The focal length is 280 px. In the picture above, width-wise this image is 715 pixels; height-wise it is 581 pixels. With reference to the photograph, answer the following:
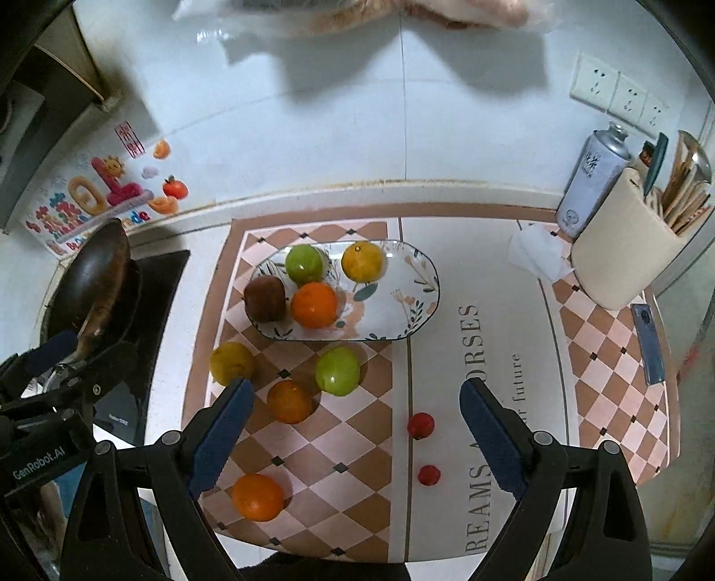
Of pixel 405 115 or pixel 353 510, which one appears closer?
pixel 353 510

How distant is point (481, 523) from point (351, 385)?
250mm

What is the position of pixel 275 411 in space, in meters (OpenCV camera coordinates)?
(-0.091, 0.124, 0.292)

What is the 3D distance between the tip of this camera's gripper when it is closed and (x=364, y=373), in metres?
0.224

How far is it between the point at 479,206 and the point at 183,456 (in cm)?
53.5

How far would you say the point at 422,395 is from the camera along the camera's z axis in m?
0.324

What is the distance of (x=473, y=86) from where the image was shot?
10.48 inches

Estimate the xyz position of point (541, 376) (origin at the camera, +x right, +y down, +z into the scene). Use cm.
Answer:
(25.7, 10.0, 30.7)

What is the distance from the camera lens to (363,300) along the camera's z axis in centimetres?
38.7

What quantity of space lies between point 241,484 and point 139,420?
0.827 ft

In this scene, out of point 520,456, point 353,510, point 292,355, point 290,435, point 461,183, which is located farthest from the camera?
point 461,183

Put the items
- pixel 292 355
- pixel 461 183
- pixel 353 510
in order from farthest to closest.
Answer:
pixel 461 183 > pixel 292 355 > pixel 353 510

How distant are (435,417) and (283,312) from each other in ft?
0.772

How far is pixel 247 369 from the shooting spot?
0.327m

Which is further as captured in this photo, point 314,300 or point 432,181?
point 432,181

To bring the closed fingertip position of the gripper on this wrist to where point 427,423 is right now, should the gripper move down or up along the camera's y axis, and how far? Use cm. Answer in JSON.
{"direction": "down", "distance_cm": 10.0}

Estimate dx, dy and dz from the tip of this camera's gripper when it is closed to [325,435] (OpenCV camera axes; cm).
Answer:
(-3.8, 12.8, 18.5)

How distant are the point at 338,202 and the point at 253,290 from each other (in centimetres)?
23.8

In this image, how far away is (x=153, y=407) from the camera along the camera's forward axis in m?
0.349

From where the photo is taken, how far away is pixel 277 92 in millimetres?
292

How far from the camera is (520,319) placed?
13.75 inches

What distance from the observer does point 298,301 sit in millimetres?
343

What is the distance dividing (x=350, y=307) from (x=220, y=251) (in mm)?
289

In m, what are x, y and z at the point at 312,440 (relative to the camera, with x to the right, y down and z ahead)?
(-0.054, 0.171, 0.313)

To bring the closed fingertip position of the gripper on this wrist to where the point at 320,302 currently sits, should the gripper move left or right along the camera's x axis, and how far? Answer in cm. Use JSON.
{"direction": "left", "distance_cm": 4.4}

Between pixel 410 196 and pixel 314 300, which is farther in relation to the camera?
pixel 410 196

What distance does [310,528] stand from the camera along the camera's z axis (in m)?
0.256
